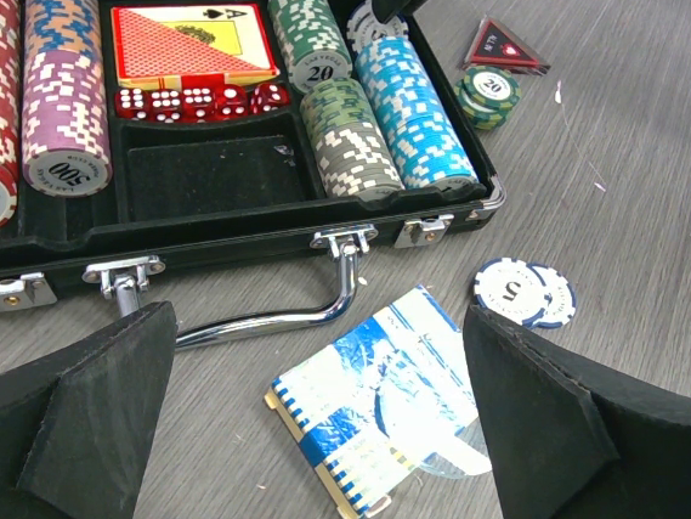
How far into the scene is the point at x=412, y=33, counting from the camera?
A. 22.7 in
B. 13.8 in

B.

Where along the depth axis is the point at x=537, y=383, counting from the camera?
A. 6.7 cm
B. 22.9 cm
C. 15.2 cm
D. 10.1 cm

D.

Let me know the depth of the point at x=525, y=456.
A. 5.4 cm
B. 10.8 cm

B.

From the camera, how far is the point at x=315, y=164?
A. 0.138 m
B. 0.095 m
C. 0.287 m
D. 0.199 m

C.

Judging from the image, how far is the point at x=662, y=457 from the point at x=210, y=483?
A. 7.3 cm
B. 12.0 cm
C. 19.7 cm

C.

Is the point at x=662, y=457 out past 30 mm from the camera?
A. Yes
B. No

A.

